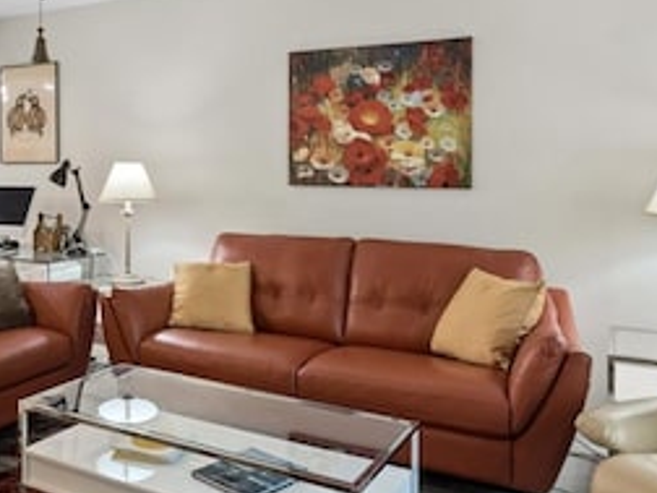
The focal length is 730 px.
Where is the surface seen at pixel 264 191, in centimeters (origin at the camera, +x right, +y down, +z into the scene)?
(-42, -35, 469)

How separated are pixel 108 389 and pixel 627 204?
2656 mm

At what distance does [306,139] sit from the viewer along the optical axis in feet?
14.9

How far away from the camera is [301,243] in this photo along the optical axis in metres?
4.07

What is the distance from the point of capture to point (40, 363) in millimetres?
3341

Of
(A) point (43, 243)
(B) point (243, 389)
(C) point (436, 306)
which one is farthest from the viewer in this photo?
(A) point (43, 243)

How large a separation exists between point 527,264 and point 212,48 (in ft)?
7.65

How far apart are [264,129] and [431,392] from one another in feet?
6.98

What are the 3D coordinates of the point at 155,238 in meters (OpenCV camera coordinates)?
(-1.22, -0.05, 5.04)

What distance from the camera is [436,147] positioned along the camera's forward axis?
169 inches

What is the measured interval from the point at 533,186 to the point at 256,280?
4.94 ft

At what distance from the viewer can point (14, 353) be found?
3173mm

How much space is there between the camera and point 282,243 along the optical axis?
13.5 ft

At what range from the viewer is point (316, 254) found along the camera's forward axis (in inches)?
158

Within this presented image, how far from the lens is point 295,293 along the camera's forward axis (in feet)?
13.0

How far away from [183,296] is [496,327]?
1.49m

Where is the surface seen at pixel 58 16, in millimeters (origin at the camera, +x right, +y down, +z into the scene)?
(-2013, -1726, 5104)

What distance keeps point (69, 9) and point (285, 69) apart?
183cm

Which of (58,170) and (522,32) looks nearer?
(522,32)

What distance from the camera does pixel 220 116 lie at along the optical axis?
4.76 metres

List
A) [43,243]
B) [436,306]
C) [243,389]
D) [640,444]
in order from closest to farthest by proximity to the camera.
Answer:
[640,444], [243,389], [436,306], [43,243]

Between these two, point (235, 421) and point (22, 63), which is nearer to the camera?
point (235, 421)

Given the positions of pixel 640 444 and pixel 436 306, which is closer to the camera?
pixel 640 444
